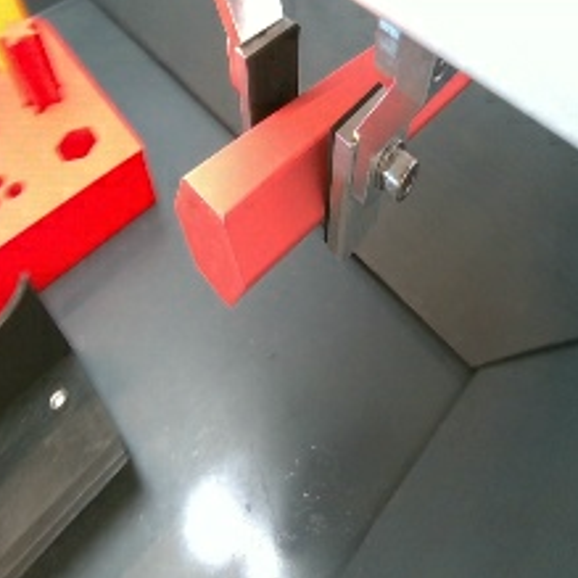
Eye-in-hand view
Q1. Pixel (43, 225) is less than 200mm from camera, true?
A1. Nope

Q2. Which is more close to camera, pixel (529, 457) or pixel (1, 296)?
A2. pixel (529, 457)

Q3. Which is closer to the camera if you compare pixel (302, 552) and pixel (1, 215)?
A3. pixel (302, 552)

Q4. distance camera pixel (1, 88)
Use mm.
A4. 393

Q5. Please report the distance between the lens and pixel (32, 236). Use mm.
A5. 317

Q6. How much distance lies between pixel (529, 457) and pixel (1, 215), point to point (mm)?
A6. 383

